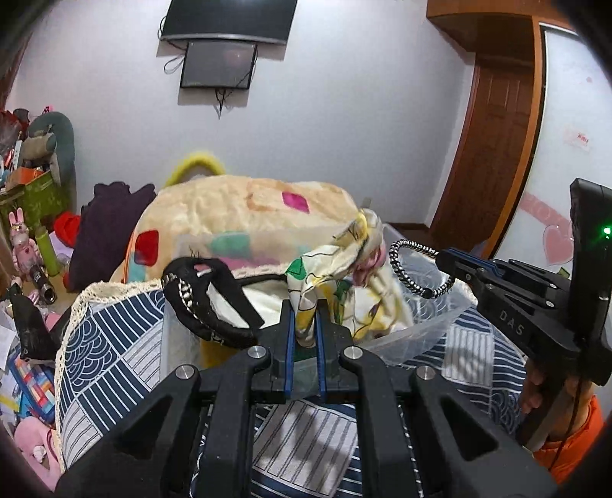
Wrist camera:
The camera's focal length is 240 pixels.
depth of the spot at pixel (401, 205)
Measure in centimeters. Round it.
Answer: 206
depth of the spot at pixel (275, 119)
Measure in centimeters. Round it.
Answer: 128
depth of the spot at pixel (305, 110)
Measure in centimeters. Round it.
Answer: 130
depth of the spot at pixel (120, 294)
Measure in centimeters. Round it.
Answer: 22
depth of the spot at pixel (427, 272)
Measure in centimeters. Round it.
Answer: 23
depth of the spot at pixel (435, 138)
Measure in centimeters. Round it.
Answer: 174
